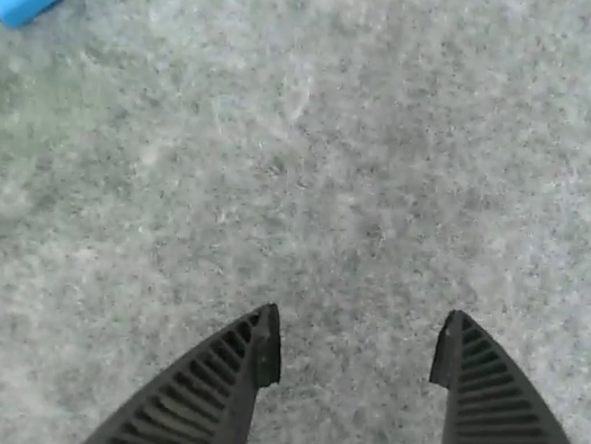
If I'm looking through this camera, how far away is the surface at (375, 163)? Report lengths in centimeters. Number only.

15.6

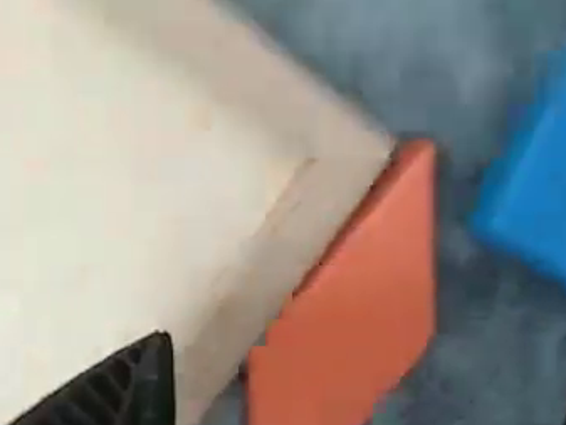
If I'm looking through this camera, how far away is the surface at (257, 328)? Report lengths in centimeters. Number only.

13.4

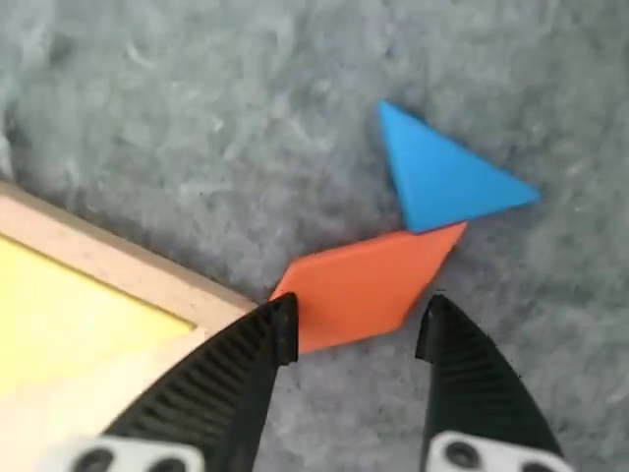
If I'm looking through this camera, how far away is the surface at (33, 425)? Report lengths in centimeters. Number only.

13.1

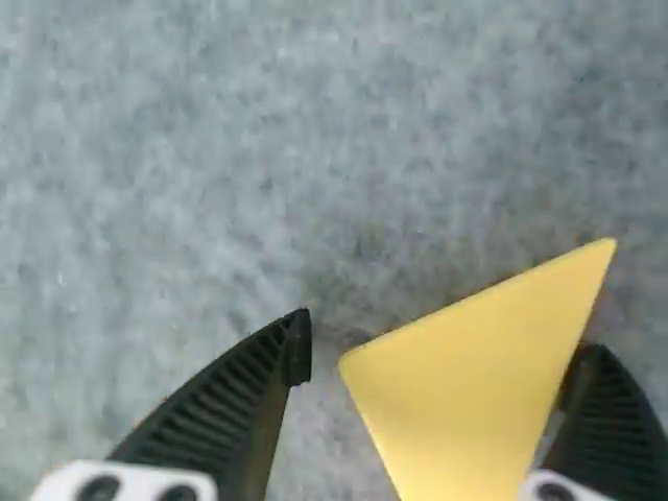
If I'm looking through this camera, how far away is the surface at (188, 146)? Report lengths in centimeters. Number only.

12.4

